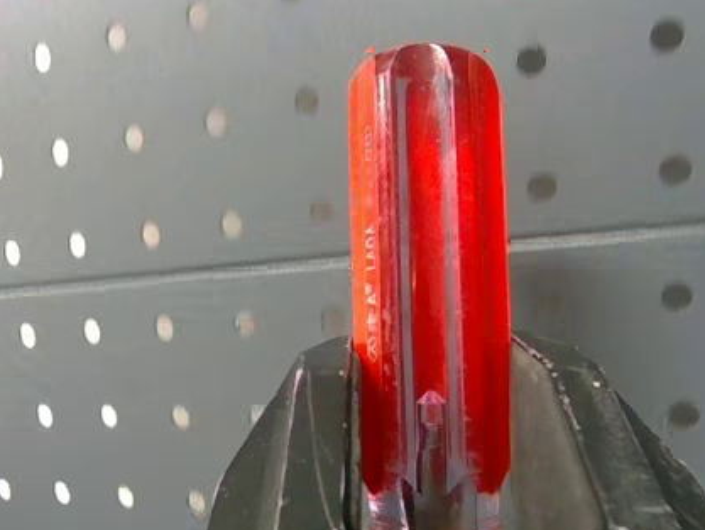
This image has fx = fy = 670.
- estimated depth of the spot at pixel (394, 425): 0.091 m
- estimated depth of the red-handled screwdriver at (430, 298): 0.091 m
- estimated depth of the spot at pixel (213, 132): 0.155 m
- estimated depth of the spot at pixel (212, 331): 0.164 m
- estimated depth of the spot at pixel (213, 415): 0.167 m
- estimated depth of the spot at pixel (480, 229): 0.093 m
